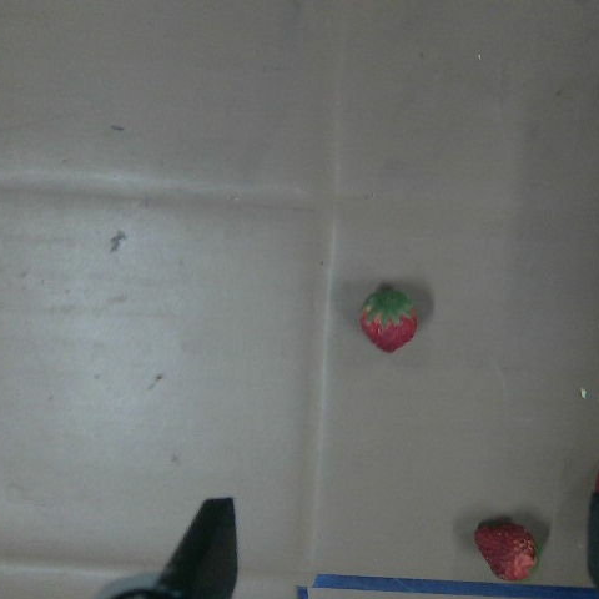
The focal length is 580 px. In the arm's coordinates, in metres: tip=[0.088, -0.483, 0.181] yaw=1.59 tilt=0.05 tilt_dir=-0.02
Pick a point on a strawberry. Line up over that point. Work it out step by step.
Strawberry: at (389, 321)
Going straight down, the gripper lands at: (387, 354)
Error right in the image ≈ 0.000 m
Error up in the image ≈ 0.024 m
Image right, in the arm's axes = (cos(yaw), sin(yaw)) = (cos(1.59), sin(1.59)) = (-0.019, 1.000)
Image up, in the arm's axes = (-sin(yaw), cos(yaw)) = (-1.000, -0.019)
Move = error right × image right + error up × image up = 0.000 × (-0.019, 1.000) + 0.024 × (-1.000, -0.019) = (-0.024, 0.000) m
Goal = tip + move = (0.088, -0.483) + (-0.024, 0.000) = (0.064, -0.483) m
Distance to move = √((-0.024)² + 0.000²) = 0.024 m
Lined up to begin with (within 0.02 m)? 0.024 ≥ 0.02, so no
